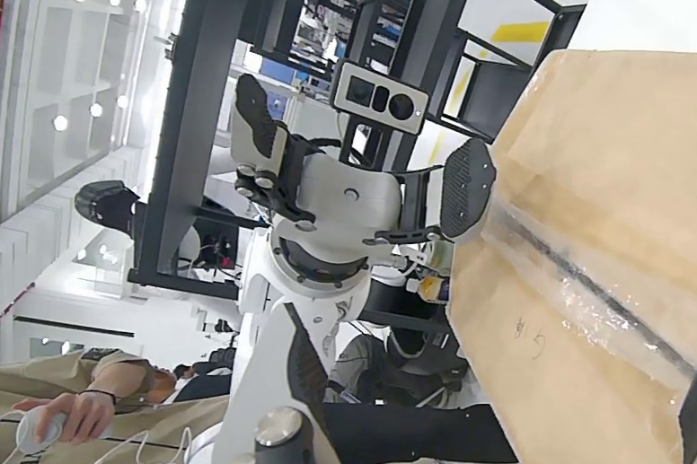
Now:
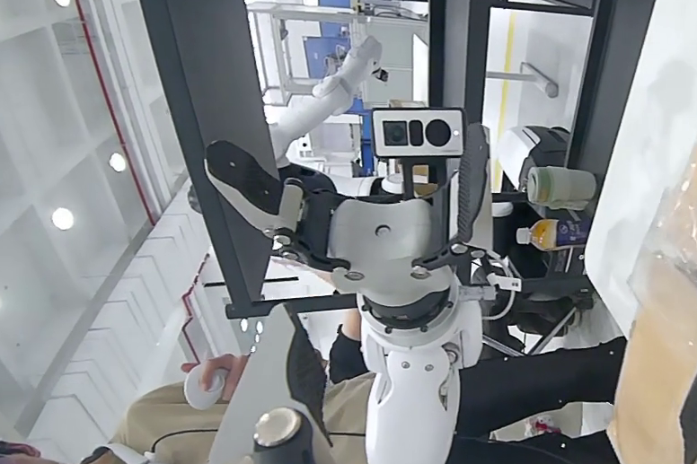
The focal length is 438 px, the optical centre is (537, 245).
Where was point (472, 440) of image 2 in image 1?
out of view
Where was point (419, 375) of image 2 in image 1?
[316, 315]
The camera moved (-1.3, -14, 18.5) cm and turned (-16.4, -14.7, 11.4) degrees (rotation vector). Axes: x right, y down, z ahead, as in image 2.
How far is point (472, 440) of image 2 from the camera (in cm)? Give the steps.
Same point in image 1: out of view, so can't triangulate
Depth ≈ 81.2 cm
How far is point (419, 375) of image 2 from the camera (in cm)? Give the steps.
Same point in image 1: (316, 315)
Lens distortion: small
Without the rotation = (316, 315) rotated by (16.4, 14.7, -11.4) degrees = (449, 216)
Disparity in y = 216 − 375 = -159 px
Pixels from centre = 216 − 245 = -29 px
Depth = (focal length × move down − pixels from centre × move ahead) / disparity = (438 × (-14) − (-29) × 18.5) / (-159) = (-6132 − (-536.5)) / (-159) = -5595.5 / (-159) = 35.2 cm
